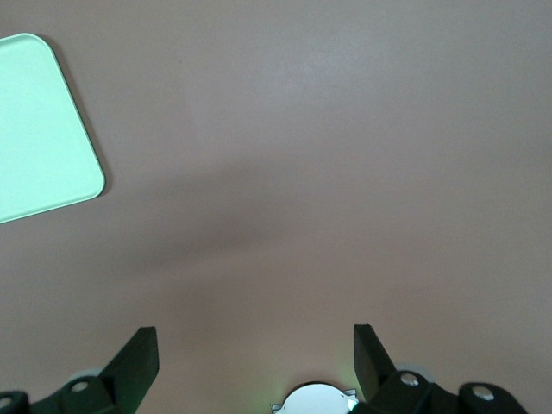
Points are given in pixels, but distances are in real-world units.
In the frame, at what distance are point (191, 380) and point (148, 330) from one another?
24.80 inches

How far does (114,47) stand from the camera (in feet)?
1.695

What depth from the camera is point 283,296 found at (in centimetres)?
63.7

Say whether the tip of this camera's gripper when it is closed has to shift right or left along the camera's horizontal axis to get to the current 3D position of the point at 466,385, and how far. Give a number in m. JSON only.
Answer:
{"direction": "right", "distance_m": 0.067}

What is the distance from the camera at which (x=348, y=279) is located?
631 mm

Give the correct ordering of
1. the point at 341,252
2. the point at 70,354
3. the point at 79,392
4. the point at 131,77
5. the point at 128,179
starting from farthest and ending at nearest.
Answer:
the point at 70,354
the point at 341,252
the point at 128,179
the point at 131,77
the point at 79,392

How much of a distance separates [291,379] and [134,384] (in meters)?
0.639

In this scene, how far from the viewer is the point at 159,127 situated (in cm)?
55.0

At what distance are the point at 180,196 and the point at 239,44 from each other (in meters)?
0.267

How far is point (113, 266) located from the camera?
2.009 feet

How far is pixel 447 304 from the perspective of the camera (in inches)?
25.62

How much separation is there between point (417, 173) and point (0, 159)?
0.706 m

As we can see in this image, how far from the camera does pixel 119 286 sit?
0.623 metres

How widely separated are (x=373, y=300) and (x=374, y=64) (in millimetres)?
426

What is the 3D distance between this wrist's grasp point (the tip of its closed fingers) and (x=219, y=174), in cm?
43.5

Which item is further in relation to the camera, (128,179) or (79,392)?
(128,179)

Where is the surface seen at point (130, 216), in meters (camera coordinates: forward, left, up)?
(0.589, 0.261, -0.015)

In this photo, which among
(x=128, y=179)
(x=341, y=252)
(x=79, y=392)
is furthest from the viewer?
(x=341, y=252)

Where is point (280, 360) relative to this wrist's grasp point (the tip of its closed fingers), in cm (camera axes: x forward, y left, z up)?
(51.2, -1.6, -25.0)

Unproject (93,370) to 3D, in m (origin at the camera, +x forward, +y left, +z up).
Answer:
(0.673, 0.376, -0.330)

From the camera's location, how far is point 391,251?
0.618 metres

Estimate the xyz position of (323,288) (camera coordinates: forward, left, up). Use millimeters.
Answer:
(634, -87, -152)

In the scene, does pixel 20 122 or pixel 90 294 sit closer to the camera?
pixel 20 122

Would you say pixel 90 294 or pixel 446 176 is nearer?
pixel 446 176

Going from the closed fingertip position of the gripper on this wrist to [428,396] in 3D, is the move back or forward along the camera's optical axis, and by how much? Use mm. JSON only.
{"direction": "back", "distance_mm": 66}

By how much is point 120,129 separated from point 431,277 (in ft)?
2.030

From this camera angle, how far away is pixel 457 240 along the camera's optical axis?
2.016 ft
